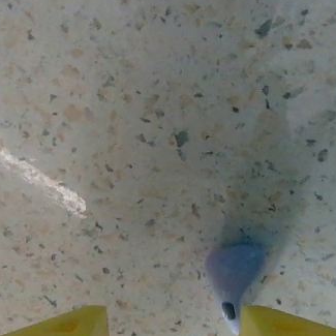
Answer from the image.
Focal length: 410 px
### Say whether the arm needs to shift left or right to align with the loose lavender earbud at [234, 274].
right

